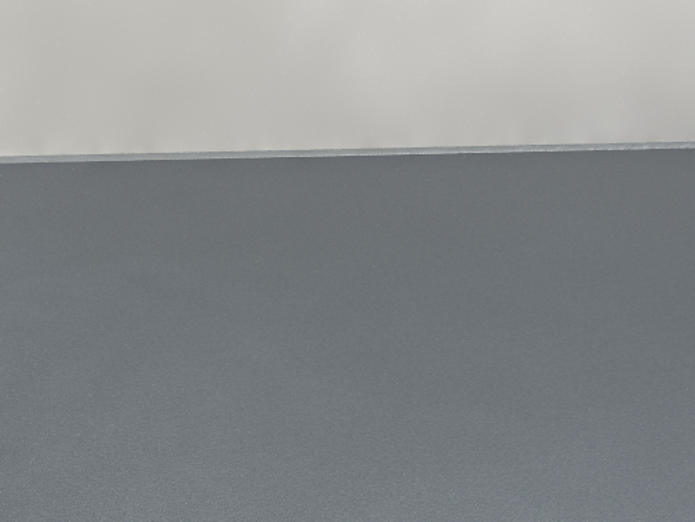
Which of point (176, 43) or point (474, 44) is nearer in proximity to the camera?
point (176, 43)

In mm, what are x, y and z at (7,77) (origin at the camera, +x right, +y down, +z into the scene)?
(-1791, -967, 6329)

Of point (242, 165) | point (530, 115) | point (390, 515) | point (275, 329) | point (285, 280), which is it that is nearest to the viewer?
point (390, 515)

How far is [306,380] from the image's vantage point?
15.6 feet

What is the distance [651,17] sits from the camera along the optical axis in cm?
711

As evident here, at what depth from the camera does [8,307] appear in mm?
5068

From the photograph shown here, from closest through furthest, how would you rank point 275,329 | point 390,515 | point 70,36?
point 390,515
point 275,329
point 70,36

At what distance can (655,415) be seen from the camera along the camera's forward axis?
15.6 ft

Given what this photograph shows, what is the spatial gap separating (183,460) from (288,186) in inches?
101

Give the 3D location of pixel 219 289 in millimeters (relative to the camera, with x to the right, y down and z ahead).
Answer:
(-567, 128, 5375)

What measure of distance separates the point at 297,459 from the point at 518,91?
3.48m

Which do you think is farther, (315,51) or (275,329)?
(315,51)

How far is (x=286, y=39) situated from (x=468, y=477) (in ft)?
10.3

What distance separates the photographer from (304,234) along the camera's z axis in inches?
235

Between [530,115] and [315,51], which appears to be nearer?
[315,51]

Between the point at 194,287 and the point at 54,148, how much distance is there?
1668 millimetres

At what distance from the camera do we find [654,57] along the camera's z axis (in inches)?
285

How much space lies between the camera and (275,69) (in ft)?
21.9

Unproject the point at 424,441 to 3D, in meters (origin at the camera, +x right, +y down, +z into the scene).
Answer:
(0.28, 0.65, 4.44)

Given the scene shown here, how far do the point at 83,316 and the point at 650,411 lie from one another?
2304 mm

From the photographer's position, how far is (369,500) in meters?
4.10

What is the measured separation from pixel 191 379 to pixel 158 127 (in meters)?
2.35

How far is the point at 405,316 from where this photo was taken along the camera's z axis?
530 cm
